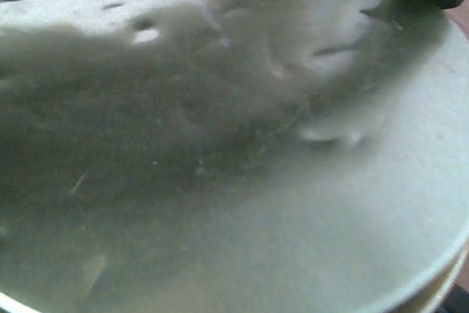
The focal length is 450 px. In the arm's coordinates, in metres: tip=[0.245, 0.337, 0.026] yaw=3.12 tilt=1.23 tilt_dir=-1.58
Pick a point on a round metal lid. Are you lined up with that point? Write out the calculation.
Round metal lid: at (189, 133)
Spot straight below the gripper: (191, 257)
Offset right in the picture ≈ 0.001 m
Offset up in the picture ≈ -0.007 m (as if seen from straight overhead; perspective puts the point's pixel above the landing spot)
Picture right, in the arm's axes = (cos(yaw), sin(yaw)) = (cos(3.12), sin(3.12)) = (-1.000, 0.022)
Picture up, in the arm's axes = (-sin(yaw), cos(yaw)) = (-0.022, -1.000)
Move = offset right × picture right + offset up × picture up = 0.001 × (-1.000, 0.022) + (-0.007) × (-0.022, -1.000) = (-0.001, 0.007) m
Target = tip + move = (0.245, 0.337) + (-0.001, 0.007) = (0.244, 0.344) m
Length of the move = √((-0.001)² + 0.007²) = 0.007 m
Lined up (within 0.02 m)? 0.007 < 0.02, so yes
